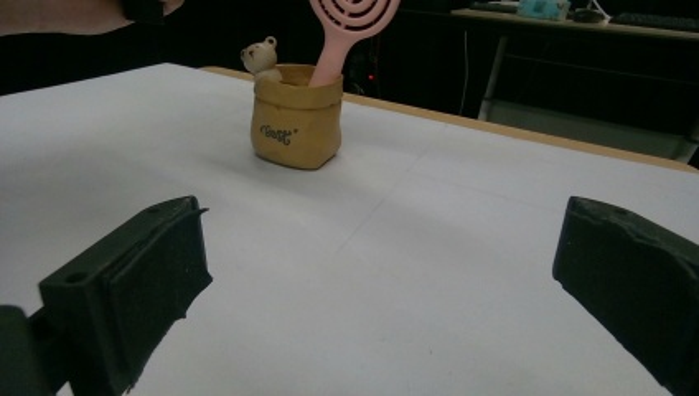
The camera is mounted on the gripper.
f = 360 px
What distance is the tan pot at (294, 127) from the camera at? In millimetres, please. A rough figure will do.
About 302 mm.
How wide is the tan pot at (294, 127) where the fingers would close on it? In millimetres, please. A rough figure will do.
About 76 mm.
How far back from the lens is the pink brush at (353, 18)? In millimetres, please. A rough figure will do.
About 276 mm.
